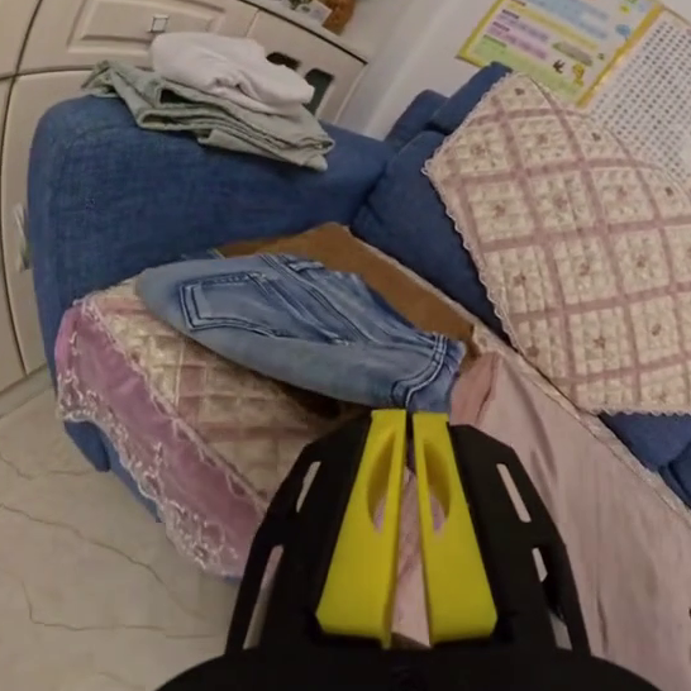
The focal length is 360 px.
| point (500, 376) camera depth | 0.766 meters |
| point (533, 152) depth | 0.850 meters |
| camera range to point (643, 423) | 0.775 meters |
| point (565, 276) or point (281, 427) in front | Point (281, 427) |
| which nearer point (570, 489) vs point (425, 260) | Point (570, 489) |
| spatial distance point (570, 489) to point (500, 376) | 0.302 meters |
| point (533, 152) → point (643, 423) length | 0.849 meters |
